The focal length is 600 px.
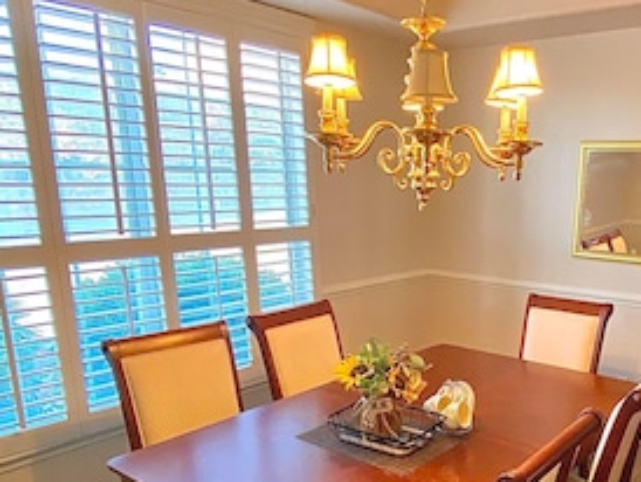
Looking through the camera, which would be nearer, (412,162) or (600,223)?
(412,162)

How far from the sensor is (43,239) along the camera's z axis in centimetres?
271

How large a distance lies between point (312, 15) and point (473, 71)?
3.68 ft

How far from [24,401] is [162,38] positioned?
1.63 meters

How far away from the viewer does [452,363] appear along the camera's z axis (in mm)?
2506

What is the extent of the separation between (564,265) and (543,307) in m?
1.01

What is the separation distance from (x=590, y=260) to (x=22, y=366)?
113 inches

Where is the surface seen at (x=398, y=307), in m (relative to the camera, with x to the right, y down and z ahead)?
(0.58, 0.48, 4.20)

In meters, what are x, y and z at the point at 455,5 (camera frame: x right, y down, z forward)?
(0.80, -1.30, 3.56)

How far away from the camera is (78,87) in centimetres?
281

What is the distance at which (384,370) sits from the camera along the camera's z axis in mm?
1789

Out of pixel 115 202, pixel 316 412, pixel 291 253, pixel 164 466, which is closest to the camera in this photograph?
pixel 164 466

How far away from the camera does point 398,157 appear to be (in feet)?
6.92

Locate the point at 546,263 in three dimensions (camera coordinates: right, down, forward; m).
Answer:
(1.44, 0.14, 3.62)

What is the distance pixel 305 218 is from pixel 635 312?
1981 millimetres

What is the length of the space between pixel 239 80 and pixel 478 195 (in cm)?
164

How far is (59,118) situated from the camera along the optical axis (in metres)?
2.76

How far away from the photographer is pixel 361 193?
12.8ft

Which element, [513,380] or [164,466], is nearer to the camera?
[164,466]

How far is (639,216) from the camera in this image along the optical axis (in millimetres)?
3168

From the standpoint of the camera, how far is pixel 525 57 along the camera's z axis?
1783 millimetres

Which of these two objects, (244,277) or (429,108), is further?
(244,277)

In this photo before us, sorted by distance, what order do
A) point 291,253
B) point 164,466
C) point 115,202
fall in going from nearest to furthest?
point 164,466 < point 115,202 < point 291,253
